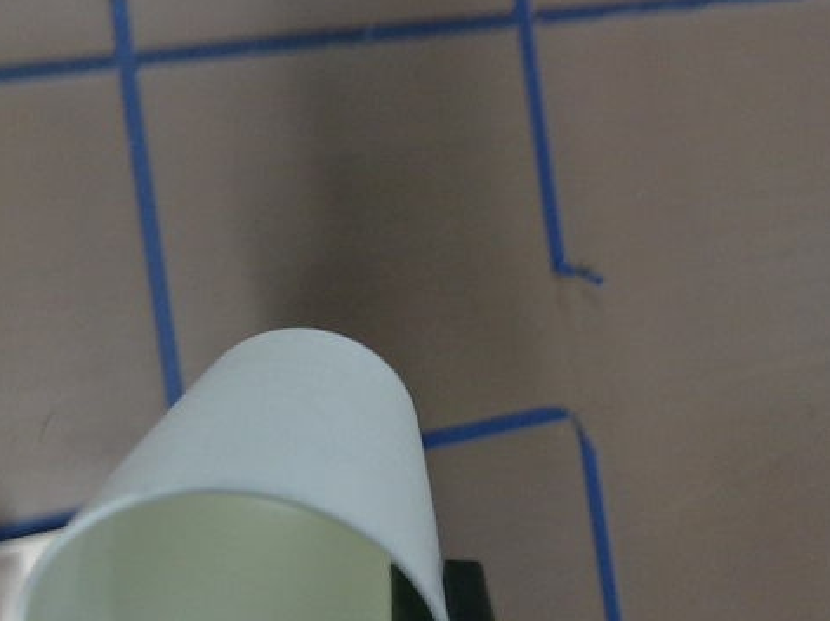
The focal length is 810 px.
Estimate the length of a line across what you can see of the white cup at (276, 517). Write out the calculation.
Real span: about 7.5 cm
Edge pixels: (39, 562), (428, 490)
Span in the image = sqrt((428 - 39)^2 + (562 - 490)^2) = 396 px
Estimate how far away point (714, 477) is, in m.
0.519
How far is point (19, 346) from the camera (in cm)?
44.3
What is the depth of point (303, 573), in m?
0.189
